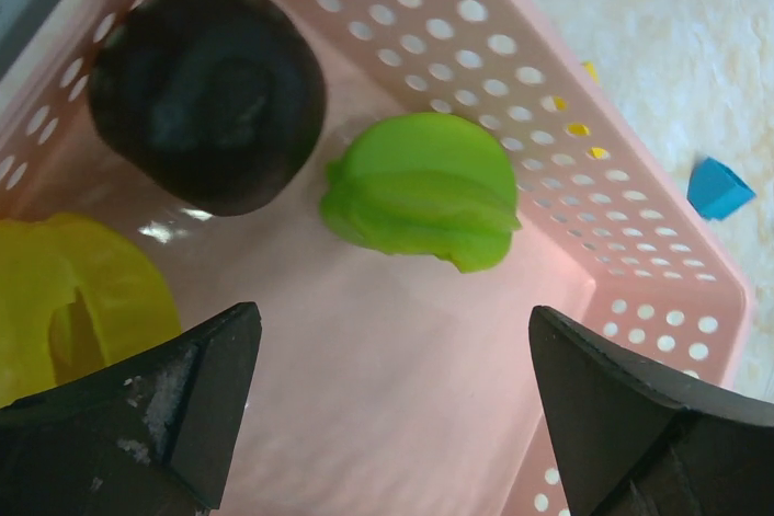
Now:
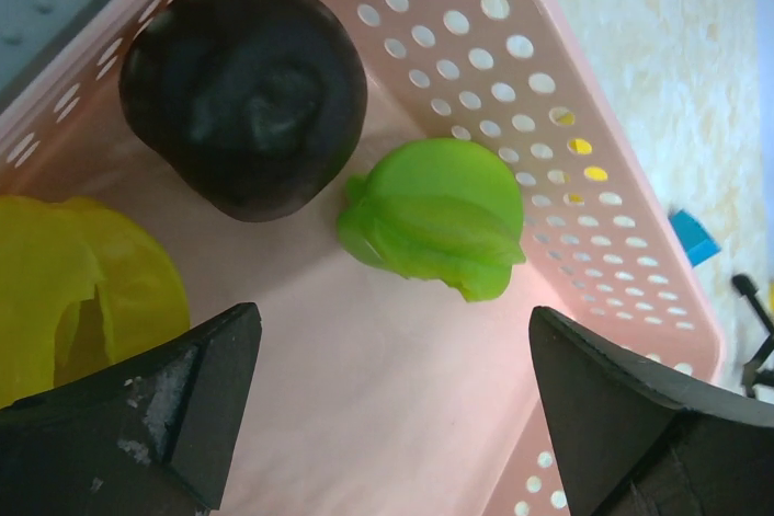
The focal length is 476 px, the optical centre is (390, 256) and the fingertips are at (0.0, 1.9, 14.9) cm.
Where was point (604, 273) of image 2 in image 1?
[611, 231]
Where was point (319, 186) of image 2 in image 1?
[289, 174]
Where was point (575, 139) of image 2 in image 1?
[549, 98]
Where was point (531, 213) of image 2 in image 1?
[525, 177]
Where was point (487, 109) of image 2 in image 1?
[458, 78]
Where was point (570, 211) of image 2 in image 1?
[563, 172]
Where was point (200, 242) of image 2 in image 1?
[186, 239]
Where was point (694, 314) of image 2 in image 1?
[712, 265]
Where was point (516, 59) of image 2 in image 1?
[475, 23]
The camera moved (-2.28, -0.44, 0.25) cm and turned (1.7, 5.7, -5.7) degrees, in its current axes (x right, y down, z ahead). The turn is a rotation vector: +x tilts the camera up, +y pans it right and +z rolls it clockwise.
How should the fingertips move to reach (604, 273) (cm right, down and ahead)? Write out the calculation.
Same point in image 1: (611, 231)
Lens distortion: small
Corrected for the turn = (611, 231) rotated by (-1.7, -5.7, 5.7) degrees = (556, 265)
Shift in x = 556 - 604 = -48 px
Pixels from centre = 556 - 390 = 166 px
Depth = (focal length · move right - pixels from centre · move ahead) / shift = (476 · (-2.28) - 166 · 0.25) / (-48) = (-1085.28 - 41.5) / (-48) = -1126.78 / (-48) = 23.5 cm
Right of the camera = (x - centre x) · depth / focal length = (604 - 390) · 23.5 / 476 = 10.6 cm
Down from the camera = (y - centre y) · depth / focal length = (273 - 256) · 23.5 / 476 = 0.8 cm
Offset = (right, down, depth) - fingertips = (10.6, 0.8, 23.5) - (0.0, 1.9, 14.9) = (10.6, -1.1, 8.6) cm
Would the fingertips close on that exact spot? no
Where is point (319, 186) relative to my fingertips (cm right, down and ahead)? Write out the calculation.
Same point in image 1: (289, 174)
Lens distortion: small
Corrected for the turn = (289, 174) rotated by (-1.7, -5.7, 5.7) degrees = (247, 174)
Shift in x = 247 - 319 = -72 px
Pixels from centre = 247 - 390 = -143 px
Depth = (focal length · move right - pixels from centre · move ahead) / shift = (476 · (-2.28) - (-143) · 0.25) / (-72) = (-1085.28 - (-35.75)) / (-72) = -1049.53 / (-72) = 14.6 cm
Right of the camera = (x - centre x) · depth / focal length = (319 - 390) · 14.6 / 476 = -2.2 cm
Down from the camera = (y - centre y) · depth / focal length = (186 - 256) · 14.6 / 476 = -2.1 cm
Offset = (right, down, depth) - fingertips = (-2.2, -2.1, 14.6) - (0.0, 1.9, 14.9) = (-2.2, -4.0, -0.3) cm
Would the fingertips close on that exact spot? no
